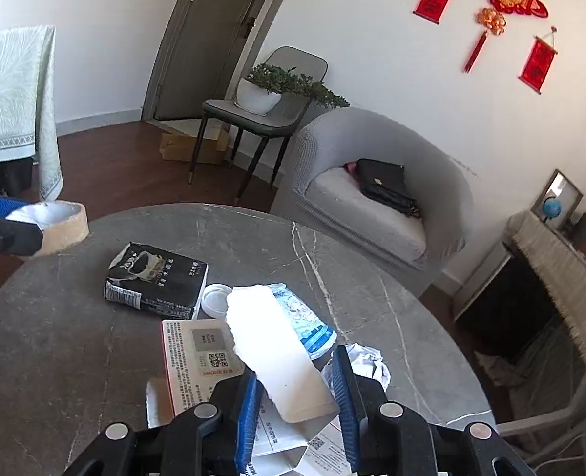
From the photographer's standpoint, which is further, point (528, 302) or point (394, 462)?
point (528, 302)

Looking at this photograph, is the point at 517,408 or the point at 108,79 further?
the point at 108,79

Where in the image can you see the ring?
[64,225]

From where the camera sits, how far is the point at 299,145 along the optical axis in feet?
3.279

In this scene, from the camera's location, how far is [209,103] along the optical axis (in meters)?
1.292

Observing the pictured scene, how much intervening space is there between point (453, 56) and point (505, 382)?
1655 mm

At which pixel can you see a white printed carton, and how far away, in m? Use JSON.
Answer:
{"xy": [201, 357], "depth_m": 0.121}

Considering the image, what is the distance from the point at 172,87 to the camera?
2115 mm

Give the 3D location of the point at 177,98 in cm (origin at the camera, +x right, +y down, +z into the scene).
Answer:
(-96.9, -121.7, 223.3)

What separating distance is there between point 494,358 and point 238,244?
1.527m

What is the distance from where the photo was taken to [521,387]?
1.023m

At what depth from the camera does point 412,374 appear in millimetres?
252

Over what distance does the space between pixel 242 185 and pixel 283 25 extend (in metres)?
1.029

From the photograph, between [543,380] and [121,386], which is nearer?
[121,386]

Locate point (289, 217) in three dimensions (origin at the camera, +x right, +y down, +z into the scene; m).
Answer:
(-0.012, -0.079, 1.130)

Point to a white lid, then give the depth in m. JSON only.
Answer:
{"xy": [216, 299], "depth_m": 0.236}

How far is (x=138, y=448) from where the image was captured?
56mm

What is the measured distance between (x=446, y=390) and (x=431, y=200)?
1.077 metres

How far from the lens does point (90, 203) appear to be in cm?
105.8

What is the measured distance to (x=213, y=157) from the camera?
1741 mm

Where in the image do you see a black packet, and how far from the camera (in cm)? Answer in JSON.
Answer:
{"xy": [157, 279], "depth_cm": 20.1}
